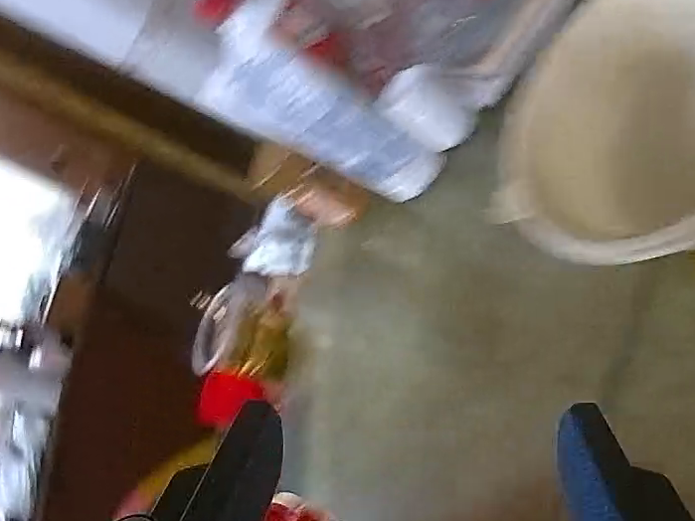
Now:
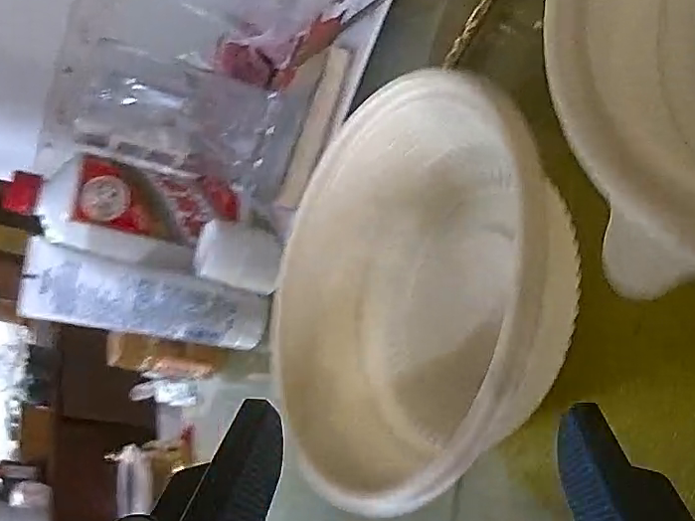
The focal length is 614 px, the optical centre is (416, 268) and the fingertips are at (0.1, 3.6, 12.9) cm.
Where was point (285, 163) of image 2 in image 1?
[489, 38]
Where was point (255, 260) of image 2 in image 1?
[439, 116]
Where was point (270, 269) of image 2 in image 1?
[452, 126]
